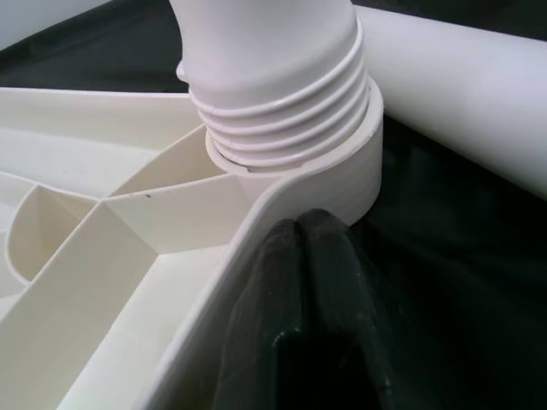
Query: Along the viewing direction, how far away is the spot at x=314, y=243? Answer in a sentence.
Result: The spot at x=314, y=243 has a depth from the camera of 7.1 centimeters.
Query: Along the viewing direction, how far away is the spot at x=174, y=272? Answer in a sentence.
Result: The spot at x=174, y=272 has a depth from the camera of 14.0 centimeters.
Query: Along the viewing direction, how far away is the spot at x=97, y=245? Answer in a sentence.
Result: The spot at x=97, y=245 has a depth from the camera of 13.0 centimeters.
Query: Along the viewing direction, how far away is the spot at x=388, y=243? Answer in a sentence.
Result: The spot at x=388, y=243 has a depth from the camera of 10.6 centimeters.
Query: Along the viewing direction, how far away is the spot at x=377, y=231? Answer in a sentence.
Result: The spot at x=377, y=231 has a depth from the camera of 10.9 centimeters.
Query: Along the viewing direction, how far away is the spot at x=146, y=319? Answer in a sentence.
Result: The spot at x=146, y=319 has a depth from the camera of 12.9 centimeters.
